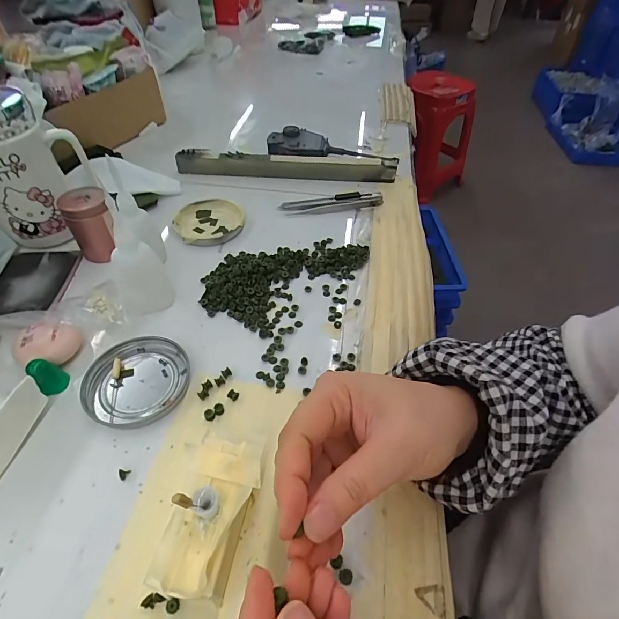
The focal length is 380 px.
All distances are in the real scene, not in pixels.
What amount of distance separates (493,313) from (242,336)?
1553mm

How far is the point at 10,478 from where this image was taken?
25.4 centimetres

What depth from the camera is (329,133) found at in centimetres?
119.1

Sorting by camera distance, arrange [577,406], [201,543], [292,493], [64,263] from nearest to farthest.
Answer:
[292,493] → [201,543] → [577,406] → [64,263]

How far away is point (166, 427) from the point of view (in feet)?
0.917

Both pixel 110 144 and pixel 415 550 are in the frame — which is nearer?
pixel 415 550

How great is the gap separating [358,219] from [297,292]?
0.466 ft

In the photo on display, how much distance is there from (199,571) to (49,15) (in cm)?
94.0

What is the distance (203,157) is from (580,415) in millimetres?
500

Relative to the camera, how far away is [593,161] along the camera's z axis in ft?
7.416

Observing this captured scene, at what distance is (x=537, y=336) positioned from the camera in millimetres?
343

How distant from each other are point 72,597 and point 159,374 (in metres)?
0.145

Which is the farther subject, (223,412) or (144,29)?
(144,29)

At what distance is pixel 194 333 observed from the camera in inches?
13.33

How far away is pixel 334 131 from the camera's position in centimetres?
117.4

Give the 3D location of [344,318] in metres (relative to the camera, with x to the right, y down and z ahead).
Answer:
(0.033, 0.009, 0.354)

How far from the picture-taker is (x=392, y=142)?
59.5 cm

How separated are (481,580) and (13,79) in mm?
704

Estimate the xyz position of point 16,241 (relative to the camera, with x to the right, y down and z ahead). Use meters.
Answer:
(-0.312, -0.072, 0.405)

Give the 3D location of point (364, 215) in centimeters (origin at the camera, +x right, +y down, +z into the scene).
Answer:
(6.7, -11.5, 46.3)

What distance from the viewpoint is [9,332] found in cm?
32.0

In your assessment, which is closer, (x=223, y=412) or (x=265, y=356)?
(x=223, y=412)

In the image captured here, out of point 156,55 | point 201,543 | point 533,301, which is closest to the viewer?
point 201,543
